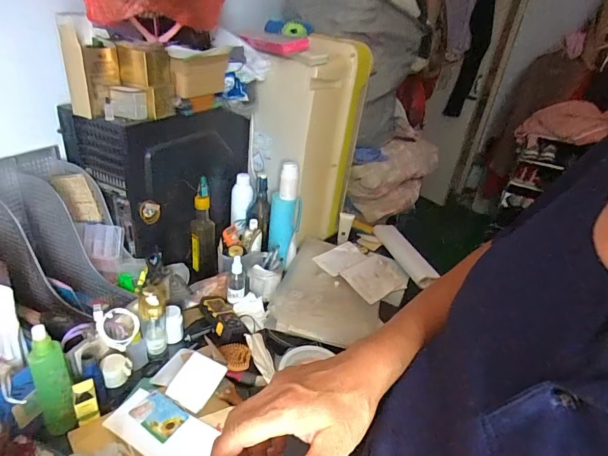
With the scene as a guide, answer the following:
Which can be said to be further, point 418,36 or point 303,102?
point 418,36

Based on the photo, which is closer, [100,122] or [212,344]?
[100,122]

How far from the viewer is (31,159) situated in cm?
72.8

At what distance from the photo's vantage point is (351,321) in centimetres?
82.7

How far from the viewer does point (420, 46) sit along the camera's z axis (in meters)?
1.35

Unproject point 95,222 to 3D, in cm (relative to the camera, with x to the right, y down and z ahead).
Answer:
(-44.1, -1.1, 79.8)

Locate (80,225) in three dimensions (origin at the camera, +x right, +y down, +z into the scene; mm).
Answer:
(-467, -6, 788)

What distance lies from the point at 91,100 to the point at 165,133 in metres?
0.14

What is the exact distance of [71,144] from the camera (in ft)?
2.51

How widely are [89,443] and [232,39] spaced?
924 mm

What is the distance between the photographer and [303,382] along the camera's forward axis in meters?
0.33

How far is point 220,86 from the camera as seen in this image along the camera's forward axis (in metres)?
0.85

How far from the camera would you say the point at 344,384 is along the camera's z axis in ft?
1.07

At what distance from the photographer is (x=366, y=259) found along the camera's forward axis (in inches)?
38.76

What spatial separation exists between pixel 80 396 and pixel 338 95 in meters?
0.82

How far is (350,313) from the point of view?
0.84 metres

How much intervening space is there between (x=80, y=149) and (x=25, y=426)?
1.633ft

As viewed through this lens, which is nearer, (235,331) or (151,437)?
(151,437)

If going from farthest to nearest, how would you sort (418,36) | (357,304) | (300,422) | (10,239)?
(418,36) > (357,304) > (10,239) > (300,422)

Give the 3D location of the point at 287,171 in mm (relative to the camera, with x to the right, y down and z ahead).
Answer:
(-40, -139, 920)

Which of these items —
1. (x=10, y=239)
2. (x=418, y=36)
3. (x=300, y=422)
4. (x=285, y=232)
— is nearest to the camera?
(x=300, y=422)

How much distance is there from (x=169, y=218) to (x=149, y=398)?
15.04 inches

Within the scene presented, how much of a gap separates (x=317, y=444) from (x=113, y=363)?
0.51 metres
